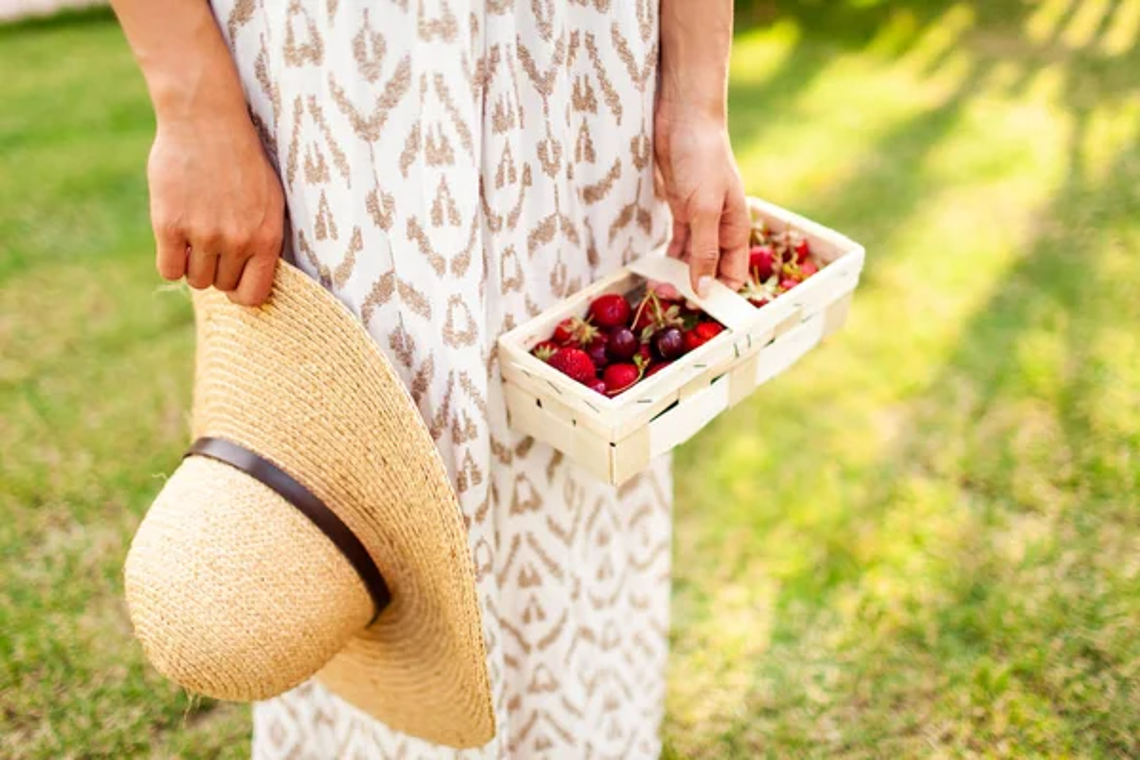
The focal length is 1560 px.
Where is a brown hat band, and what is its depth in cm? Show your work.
Pixel: (301, 506)
Opposite edges: (202, 437), (390, 593)
Size in pixels = sqrt((390 - 202)^2 + (593 - 437)^2) = 244 px
Actual size ≈ 15.3 cm
Distance from the camera = focal length * actual size / size in pixels = 1560 * 15.3 / 244 = 97.8 cm
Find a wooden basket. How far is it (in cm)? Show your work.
Pixel: (692, 373)
Opposite edges: (517, 430), (859, 270)
Size in pixels = sqrt((859 - 517)^2 + (430 - 270)^2) = 378 px
Actual size ≈ 24.2 cm
Distance from the camera = focal length * actual size / size in pixels = 1560 * 24.2 / 378 = 99.9 cm
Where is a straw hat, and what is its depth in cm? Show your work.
Pixel: (312, 527)
Opposite edges: (213, 291), (396, 728)
Size in pixels = sqrt((396 - 213)^2 + (728 - 291)^2) = 474 px
Actual size ≈ 29.4 cm
Distance from the camera = focal length * actual size / size in pixels = 1560 * 29.4 / 474 = 96.8 cm
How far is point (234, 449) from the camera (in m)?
0.986
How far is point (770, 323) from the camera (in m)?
1.032
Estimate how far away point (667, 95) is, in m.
1.029
